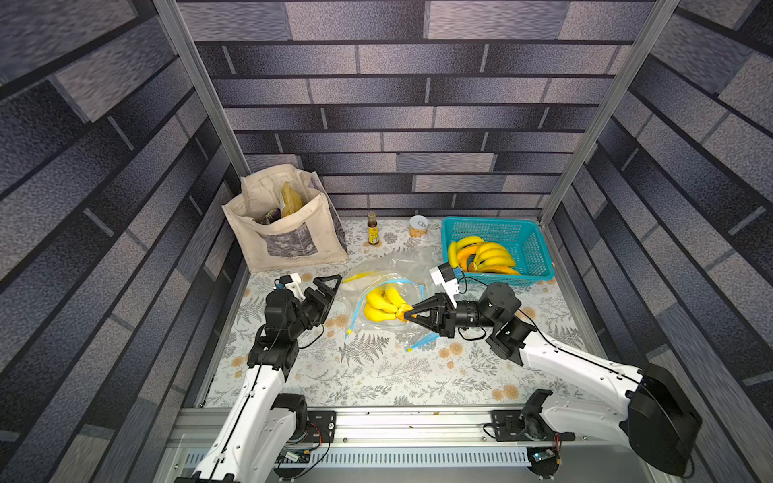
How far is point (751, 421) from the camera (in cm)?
55.1
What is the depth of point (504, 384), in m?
0.823
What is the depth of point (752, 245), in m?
0.540
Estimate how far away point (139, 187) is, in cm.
63.9
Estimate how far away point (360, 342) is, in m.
0.901
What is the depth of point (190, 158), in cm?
80.6
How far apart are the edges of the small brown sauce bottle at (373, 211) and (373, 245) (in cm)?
15.2
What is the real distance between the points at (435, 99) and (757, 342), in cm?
90.8
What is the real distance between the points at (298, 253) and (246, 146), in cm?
41.4
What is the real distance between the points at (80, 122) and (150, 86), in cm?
21.6
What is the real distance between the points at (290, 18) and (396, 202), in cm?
67.8
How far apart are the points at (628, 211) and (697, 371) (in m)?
0.417
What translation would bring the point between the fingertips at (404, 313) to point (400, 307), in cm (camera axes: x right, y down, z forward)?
-0.9, -1.5, -0.4
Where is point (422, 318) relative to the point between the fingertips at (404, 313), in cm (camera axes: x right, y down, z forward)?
4.0, 1.4, 1.2
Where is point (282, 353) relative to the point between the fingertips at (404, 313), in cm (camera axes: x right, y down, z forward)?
-24.4, 6.2, -7.1
